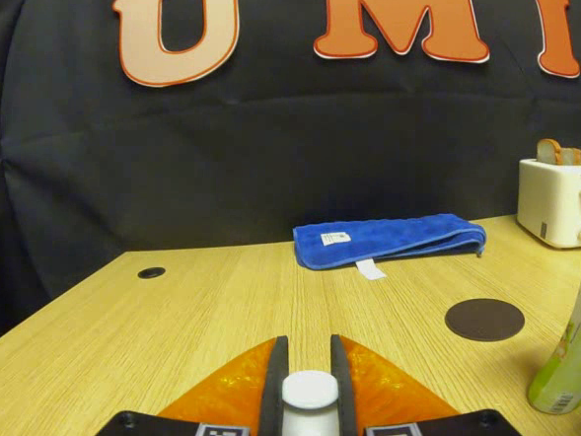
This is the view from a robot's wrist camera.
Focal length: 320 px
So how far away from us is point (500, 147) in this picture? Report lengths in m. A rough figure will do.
0.52 m
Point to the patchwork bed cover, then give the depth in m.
Not found
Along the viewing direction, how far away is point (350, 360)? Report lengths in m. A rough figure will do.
0.12 m
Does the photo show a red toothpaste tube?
No
